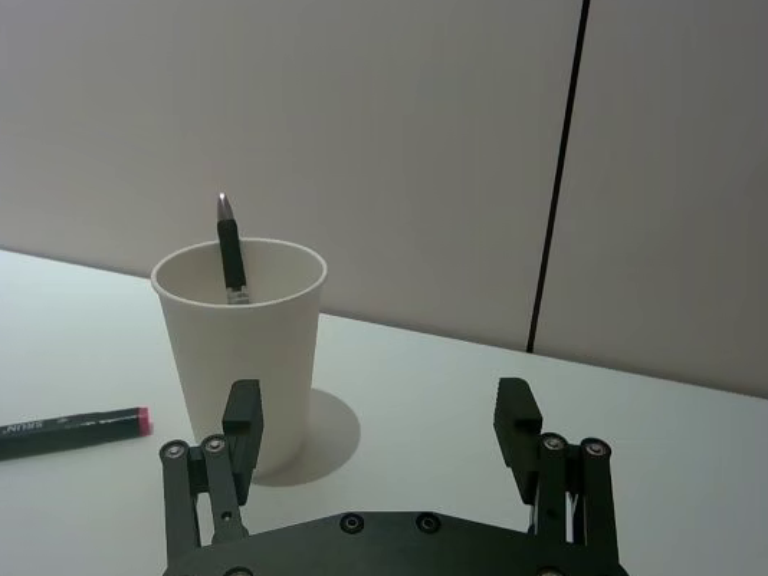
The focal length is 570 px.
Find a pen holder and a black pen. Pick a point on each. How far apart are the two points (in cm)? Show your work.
Pen holder: at (223, 344), depth ≈ 26.2 cm
Black pen: at (227, 229), depth ≈ 31.9 cm
Offset across the image ≈ 5.9 cm
Depth offset = 31.9 - 26.2 = 5.7 cm
Distance = √(offset across the image² + depth offset²) = √(5.9² + 5.7²) = 8.2 cm
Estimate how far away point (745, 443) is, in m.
0.35
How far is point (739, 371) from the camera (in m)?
0.39
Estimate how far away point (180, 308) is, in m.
0.26
